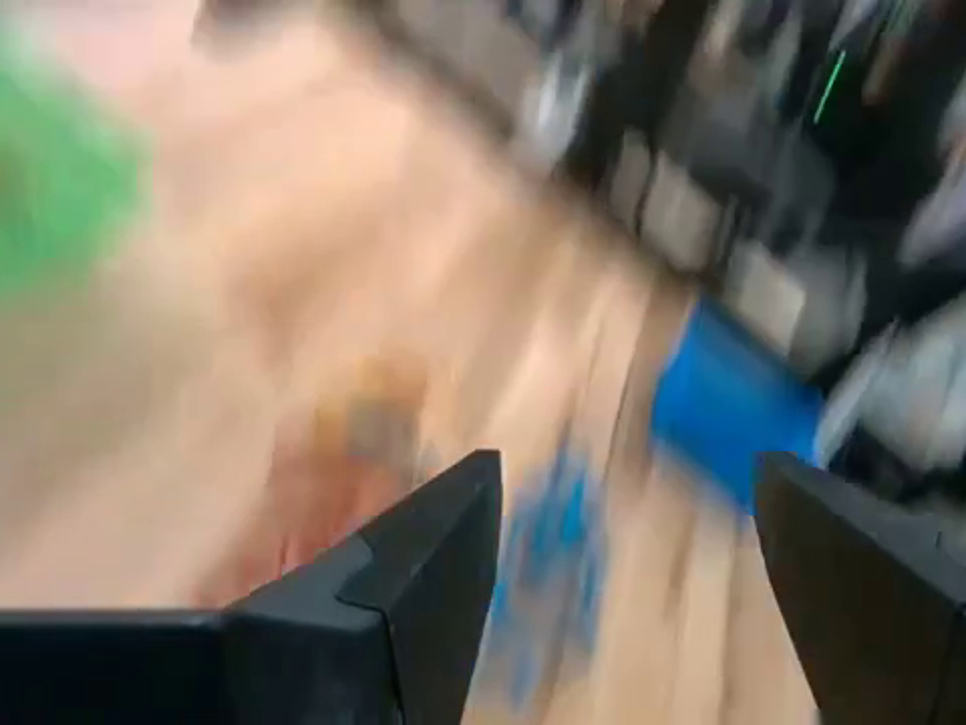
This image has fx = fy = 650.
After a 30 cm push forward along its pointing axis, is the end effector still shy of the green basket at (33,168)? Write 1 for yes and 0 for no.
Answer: 0
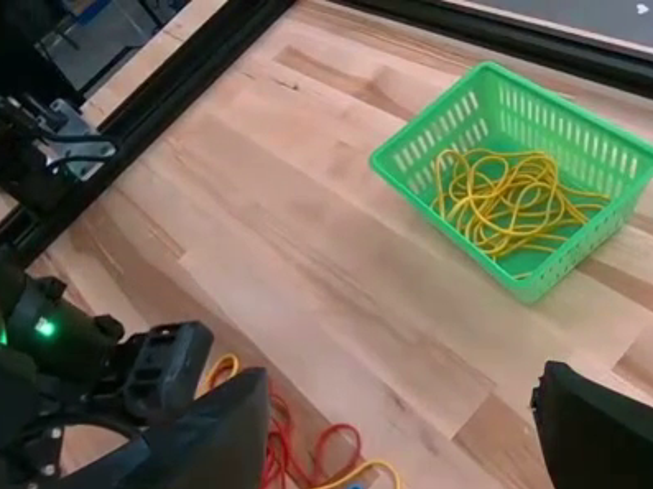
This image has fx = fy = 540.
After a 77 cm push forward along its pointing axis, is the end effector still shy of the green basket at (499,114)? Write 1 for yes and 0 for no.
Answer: 0
